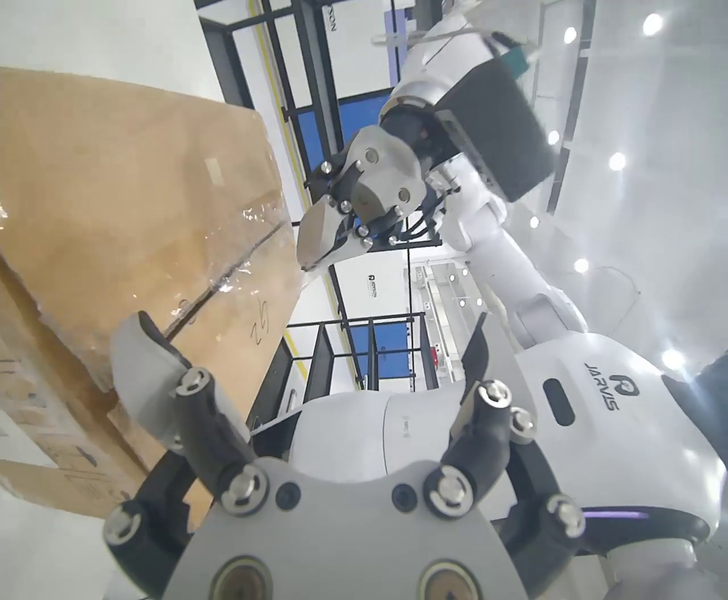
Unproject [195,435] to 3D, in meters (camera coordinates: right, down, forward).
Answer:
(-0.039, 0.033, 0.068)

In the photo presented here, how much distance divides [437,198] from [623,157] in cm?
516.2

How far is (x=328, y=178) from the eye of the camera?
0.198 m

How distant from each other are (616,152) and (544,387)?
507.1 centimetres

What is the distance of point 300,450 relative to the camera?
51.4 centimetres

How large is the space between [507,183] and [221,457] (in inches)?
6.84

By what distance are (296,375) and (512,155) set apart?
2.207 metres

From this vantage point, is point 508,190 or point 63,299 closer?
point 63,299

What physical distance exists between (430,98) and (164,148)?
0.198 m

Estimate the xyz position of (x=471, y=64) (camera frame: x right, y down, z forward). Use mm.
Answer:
(106, -207, 222)

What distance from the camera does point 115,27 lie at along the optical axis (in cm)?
27.9

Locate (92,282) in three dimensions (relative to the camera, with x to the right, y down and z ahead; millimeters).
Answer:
(-106, -9, 108)

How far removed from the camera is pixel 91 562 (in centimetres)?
20.4

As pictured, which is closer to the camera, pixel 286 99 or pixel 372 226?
pixel 372 226

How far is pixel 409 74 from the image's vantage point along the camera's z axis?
0.230 meters

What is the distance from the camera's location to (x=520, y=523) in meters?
0.065

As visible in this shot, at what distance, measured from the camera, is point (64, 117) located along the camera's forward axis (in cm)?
9.9

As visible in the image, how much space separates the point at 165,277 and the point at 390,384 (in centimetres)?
404.5

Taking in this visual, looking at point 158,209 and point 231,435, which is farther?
point 158,209

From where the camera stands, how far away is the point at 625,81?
3031 millimetres

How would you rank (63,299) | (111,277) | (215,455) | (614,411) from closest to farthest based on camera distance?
(215,455), (63,299), (111,277), (614,411)

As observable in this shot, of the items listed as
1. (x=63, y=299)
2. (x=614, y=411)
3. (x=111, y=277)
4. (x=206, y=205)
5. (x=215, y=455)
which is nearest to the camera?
(x=215, y=455)

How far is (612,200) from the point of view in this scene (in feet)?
12.030
